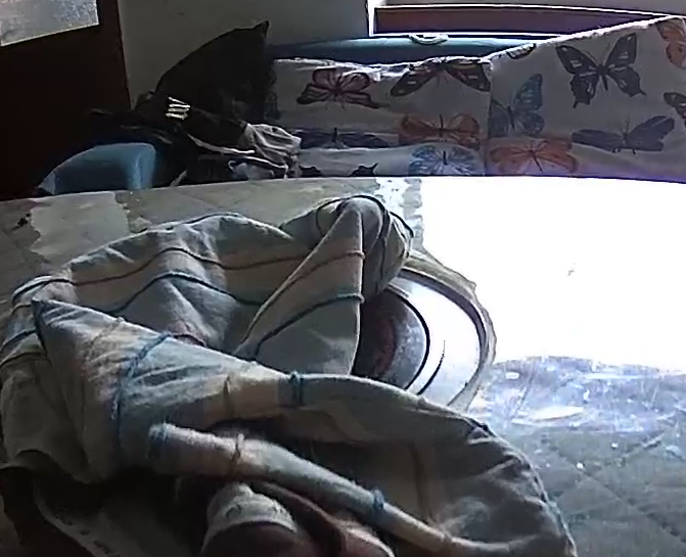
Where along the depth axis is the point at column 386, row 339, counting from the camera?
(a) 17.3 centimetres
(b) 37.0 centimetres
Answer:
b
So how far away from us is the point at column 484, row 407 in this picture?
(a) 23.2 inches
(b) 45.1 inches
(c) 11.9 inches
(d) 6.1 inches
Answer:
c
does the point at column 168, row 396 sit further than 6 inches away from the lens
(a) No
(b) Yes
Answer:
b
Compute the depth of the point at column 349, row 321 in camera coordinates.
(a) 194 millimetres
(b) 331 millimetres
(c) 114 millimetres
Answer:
b
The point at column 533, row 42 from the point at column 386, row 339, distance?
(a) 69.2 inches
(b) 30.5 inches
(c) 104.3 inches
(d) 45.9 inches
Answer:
a
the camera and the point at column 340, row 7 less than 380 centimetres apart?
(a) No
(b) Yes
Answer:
b
